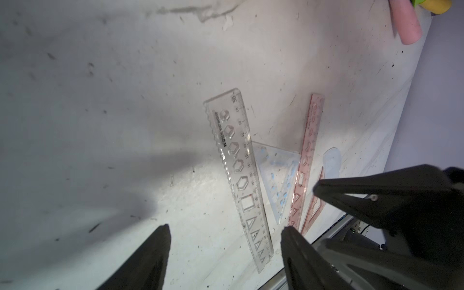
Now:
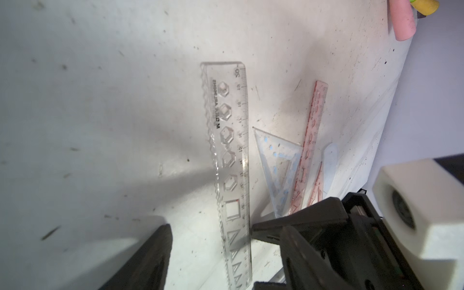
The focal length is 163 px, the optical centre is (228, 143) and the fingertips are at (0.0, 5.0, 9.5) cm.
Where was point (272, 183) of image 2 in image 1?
[270, 188]
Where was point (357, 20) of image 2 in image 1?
[355, 32]
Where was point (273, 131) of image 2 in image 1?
[270, 143]
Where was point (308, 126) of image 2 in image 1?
[305, 135]
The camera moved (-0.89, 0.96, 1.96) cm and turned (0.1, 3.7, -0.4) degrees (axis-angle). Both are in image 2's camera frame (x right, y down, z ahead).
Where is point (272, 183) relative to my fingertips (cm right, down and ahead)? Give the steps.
In image 1: (270, 188)
Lens distortion: small
Corrected for the turn = (270, 188) rotated by (-0.1, -3.7, 0.4) degrees = (259, 188)
Disparity in x = 259 - 272 = -13 px
Pixels from centre = 259 - 228 = 31 px
Depth = (focal length · move right - pixels from centre · move ahead) / disparity = (163 · (-0.89) - 31 · 1.96) / (-13) = (-145.07 - 60.76) / (-13) = -205.83 / (-13) = 15.8 cm
Right of the camera ≈ 4.3 cm
Down from the camera ≈ 3.6 cm
From the fingertips = (right, down, depth) - fingertips = (4.3, 3.6, 15.8) - (0.0, 5.0, 9.5) = (4.3, -1.4, 6.3) cm
Between the fingers? no
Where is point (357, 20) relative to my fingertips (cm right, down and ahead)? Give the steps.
In image 1: (355, 32)
Lens distortion: small
Corrected for the turn = (355, 32) rotated by (-0.1, -3.7, 0.4) degrees = (339, 38)
Disparity in x = 339 - 357 = -18 px
Pixels from centre = 339 - 228 = 111 px
Depth = (focal length · move right - pixels from centre · move ahead) / disparity = (163 · (-0.89) - 111 · 1.96) / (-18) = (-145.07 - 217.56) / (-18) = -362.63 / (-18) = 20.1 cm
Right of the camera ≈ 16.0 cm
Down from the camera ≈ -14.2 cm
From the fingertips = (right, down, depth) - fingertips = (16.0, -14.2, 20.1) - (0.0, 5.0, 9.5) = (16.0, -19.2, 10.6) cm
Between the fingers? no
